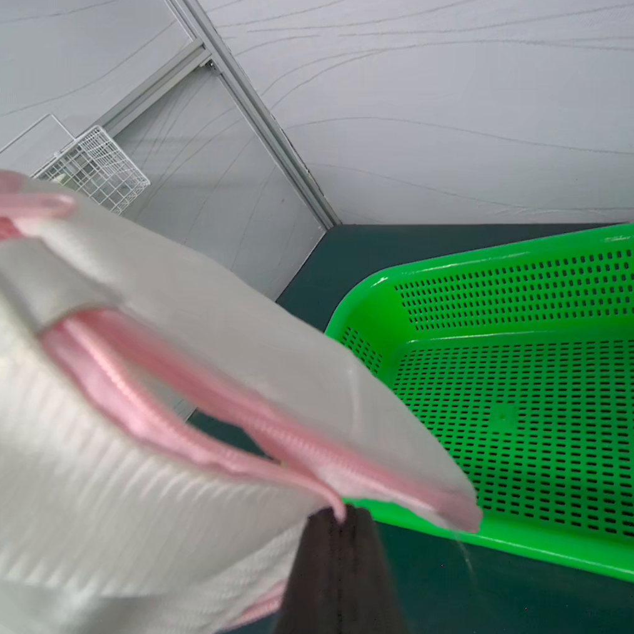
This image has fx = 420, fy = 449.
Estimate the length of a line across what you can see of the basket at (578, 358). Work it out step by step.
True size ≈ 26.6 cm
Edge pixels: (534, 240), (600, 573)
Size in the image = sqrt((600 - 534)^2 + (573 - 240)^2) = 339 px
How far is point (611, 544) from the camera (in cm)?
24.8
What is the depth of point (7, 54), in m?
0.567
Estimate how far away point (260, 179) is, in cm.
82.6
